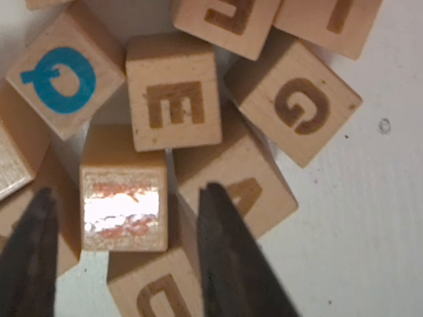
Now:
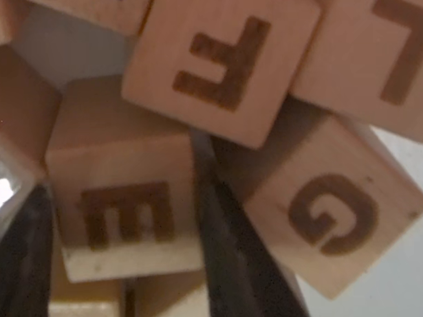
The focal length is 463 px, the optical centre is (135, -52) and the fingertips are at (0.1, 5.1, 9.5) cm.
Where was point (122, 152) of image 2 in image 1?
[173, 62]
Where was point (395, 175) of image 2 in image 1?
[339, 80]
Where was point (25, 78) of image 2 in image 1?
[104, 29]
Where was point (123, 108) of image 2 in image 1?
[170, 40]
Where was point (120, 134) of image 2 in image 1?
[170, 52]
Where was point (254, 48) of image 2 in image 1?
out of view
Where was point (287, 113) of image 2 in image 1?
[272, 38]
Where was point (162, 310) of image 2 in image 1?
[195, 173]
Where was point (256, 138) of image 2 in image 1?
[254, 53]
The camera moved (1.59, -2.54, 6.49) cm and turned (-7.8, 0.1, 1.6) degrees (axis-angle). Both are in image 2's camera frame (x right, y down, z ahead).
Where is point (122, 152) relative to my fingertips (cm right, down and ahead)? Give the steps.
Same point in image 1: (173, 62)
Lens distortion: small
With the camera's turn undone = (173, 62) rotated by (7.8, -0.1, -1.6) degrees = (174, -4)
Disparity in y = -4 - 152 = -156 px
Pixels from centre = -4 - (-52) = 48 px
Depth = (focal length * move down - pixels from centre * move ahead) / disparity = (463 * (-2.54) - 48 * 6.49) / (-156) = (-1176.02 - 311.52) / (-156) = -1487.54 / (-156) = 9.5 cm
Right of the camera: about -0.3 cm
Down from the camera: about 3.9 cm
Offset = (right, down, depth) - fingertips = (-0.3, 3.9, 9.5) - (0.1, 5.1, 9.5) = (-0.4, -1.2, 0.0) cm
Is that point where the fingertips would close? maybe
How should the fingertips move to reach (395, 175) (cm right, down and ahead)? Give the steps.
Same point in image 1: (339, 80)
Lens distortion: small
With the camera's turn undone = (339, 80) rotated by (7.8, -0.1, -1.6) degrees = (335, 8)
Disparity in y = 8 - 175 = -167 px
Pixels from centre = 8 - (-52) = 60 px
Depth = (focal length * move down - pixels from centre * move ahead) / disparity = (463 * (-2.54) - 60 * 6.49) / (-167) = (-1176.02 - 389.4) / (-167) = -1565.42 / (-167) = 9.4 cm
Right of the camera: about 5.3 cm
Down from the camera: about 4.3 cm
Offset = (right, down, depth) - fingertips = (5.3, 4.3, 9.4) - (0.1, 5.1, 9.5) = (5.2, -0.8, -0.1) cm
Is that point where the fingertips would close? no
